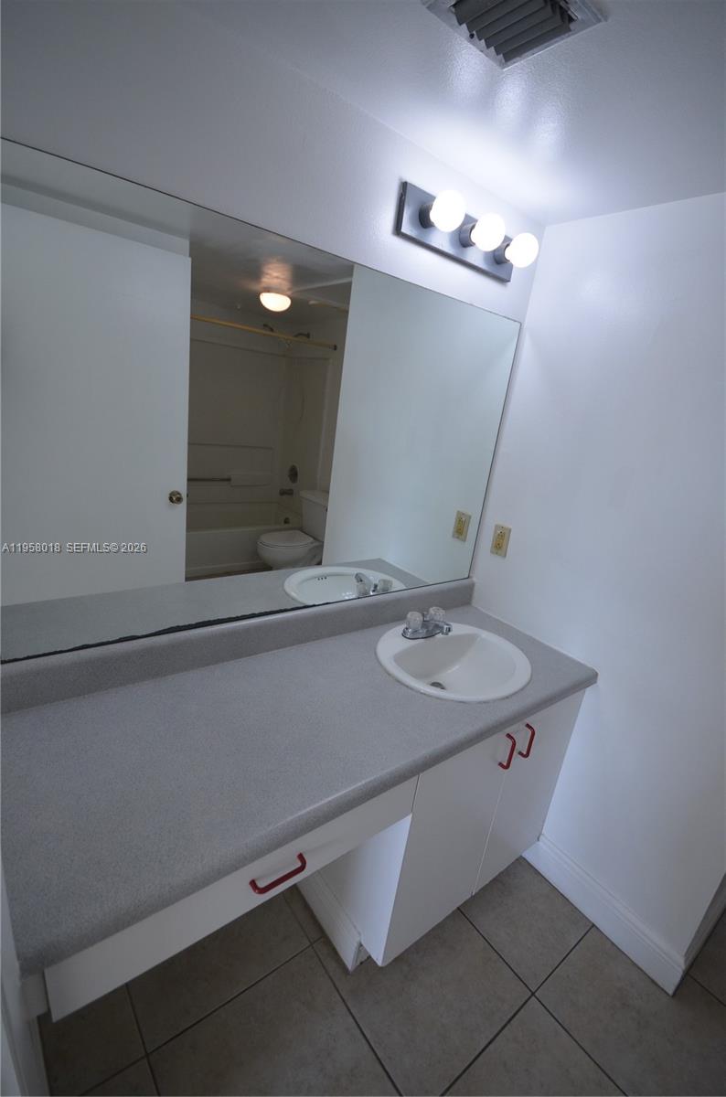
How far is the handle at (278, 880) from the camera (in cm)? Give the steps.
Edge pixels: (252, 891), (306, 861)
Actual size: about 11.2 cm
Size in the image = sqrt((306 - 252)^2 + (891 - 861)^2) = 62 px
Focal length: about 460 px
Distance from the camera = focal length * actual size / size in the image = 460 * 11.2 / 62 = 83.1 cm
